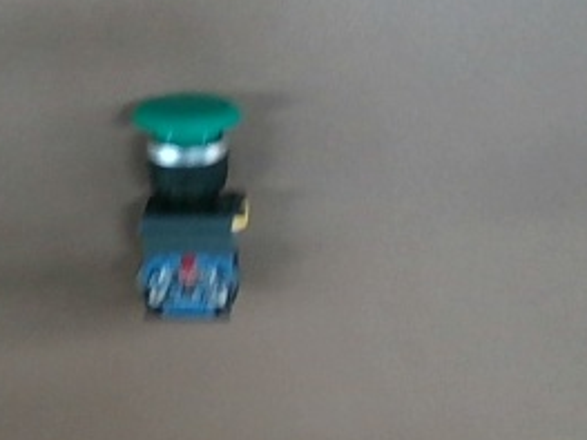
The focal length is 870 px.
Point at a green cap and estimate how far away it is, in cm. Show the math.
Pixel: (179, 117)
Edge pixels: (135, 120), (237, 120)
Apparent size = 237 - 135 = 102 px
True size ~ 3.7 cm
Depth = focal length * true size / apparent size = 870 * 3.7 / 102 = 31.6 cm
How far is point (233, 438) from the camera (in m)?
0.36
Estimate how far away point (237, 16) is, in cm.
31.3
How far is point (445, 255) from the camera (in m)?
0.33
